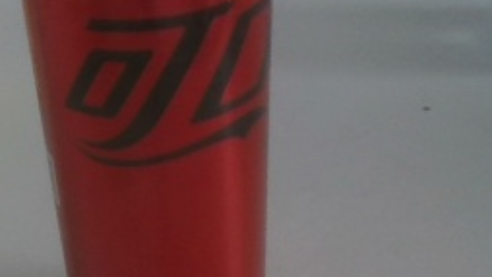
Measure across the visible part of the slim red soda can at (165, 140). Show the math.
Real size ≈ 5.2 cm
Endpoints: (47, 140), (266, 140)
Size in the image = 266 - 47 = 219 px
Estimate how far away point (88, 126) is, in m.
0.191
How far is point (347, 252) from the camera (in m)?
0.293
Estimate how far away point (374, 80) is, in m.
0.386
